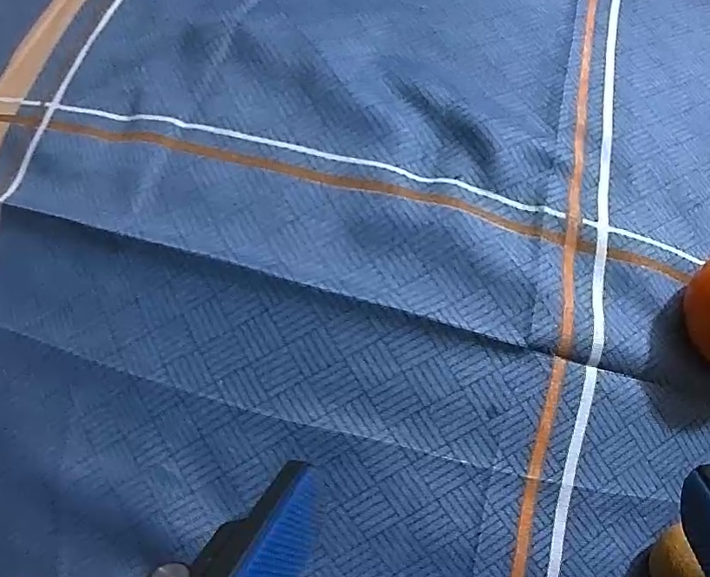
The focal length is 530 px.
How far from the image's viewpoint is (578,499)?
12.4 cm

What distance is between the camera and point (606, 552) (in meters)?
0.118

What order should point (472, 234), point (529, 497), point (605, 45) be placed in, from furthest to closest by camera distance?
point (605, 45) → point (472, 234) → point (529, 497)

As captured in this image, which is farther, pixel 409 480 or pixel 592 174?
pixel 592 174

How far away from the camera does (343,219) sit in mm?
150

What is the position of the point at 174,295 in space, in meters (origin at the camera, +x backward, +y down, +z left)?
(-0.145, 0.001, 0.052)

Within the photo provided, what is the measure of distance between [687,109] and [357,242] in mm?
131

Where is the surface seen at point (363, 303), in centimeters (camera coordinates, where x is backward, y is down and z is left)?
(-14.2, 0.4, -0.2)

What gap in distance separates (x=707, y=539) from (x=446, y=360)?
0.078 metres

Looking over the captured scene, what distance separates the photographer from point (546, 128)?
0.517 feet

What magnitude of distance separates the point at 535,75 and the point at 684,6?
0.314 ft

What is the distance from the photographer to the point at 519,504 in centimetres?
12.5

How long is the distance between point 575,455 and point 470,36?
0.142 m

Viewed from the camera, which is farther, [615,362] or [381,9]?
[381,9]

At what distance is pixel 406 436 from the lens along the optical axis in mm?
132

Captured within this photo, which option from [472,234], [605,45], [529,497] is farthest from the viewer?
[605,45]

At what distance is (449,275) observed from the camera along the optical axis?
5.63 inches

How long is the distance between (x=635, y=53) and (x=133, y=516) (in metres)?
0.227

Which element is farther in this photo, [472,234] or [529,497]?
[472,234]

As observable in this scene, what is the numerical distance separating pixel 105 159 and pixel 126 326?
5.8 centimetres

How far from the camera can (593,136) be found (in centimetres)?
15.7

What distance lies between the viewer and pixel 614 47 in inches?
6.67

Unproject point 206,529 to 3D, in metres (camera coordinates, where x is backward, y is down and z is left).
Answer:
(-0.125, 0.060, 0.042)
